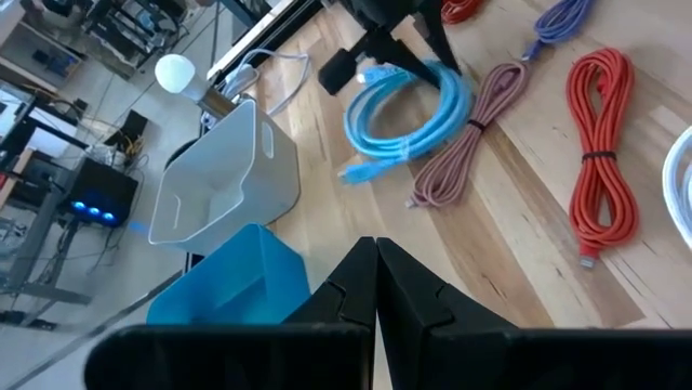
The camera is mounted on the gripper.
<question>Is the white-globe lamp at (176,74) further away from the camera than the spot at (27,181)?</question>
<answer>No.</answer>
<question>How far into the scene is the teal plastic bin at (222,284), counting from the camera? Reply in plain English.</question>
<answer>The teal plastic bin at (222,284) sits 0.40 m from the camera.</answer>
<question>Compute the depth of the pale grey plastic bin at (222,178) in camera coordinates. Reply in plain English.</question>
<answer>From the viewpoint of this photo, the pale grey plastic bin at (222,178) is 0.54 m away.</answer>
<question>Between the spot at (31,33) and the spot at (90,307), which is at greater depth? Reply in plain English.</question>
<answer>Of the pair the spot at (31,33) and the spot at (90,307), the one farther out is the spot at (31,33).</answer>
